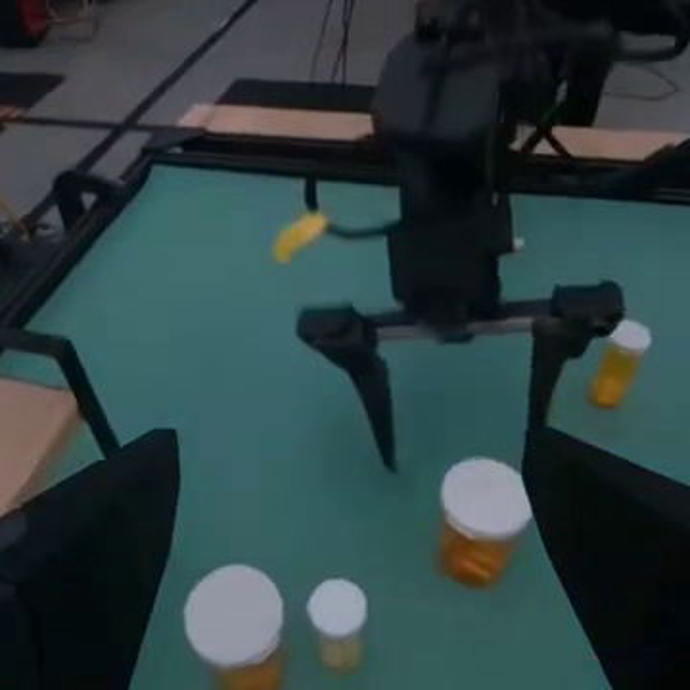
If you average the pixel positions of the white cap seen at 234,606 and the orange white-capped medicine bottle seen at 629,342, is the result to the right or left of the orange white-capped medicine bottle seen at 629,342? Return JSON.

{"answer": "left"}

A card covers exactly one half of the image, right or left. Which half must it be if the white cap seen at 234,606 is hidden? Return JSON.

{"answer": "left"}

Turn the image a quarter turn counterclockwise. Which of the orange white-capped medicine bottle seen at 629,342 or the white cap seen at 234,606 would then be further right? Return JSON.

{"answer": "the white cap"}

